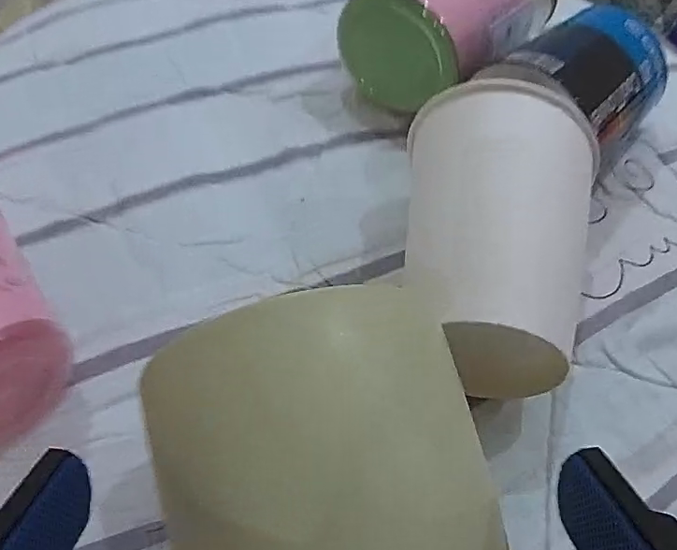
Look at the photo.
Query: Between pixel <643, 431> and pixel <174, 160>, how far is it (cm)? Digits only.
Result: 21.4
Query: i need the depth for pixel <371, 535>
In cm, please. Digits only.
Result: 9.3
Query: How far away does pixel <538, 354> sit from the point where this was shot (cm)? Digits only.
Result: 15.2
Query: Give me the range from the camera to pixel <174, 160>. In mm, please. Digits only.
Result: 238
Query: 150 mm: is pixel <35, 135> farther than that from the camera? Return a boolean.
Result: true
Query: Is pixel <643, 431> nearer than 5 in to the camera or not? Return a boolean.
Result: false
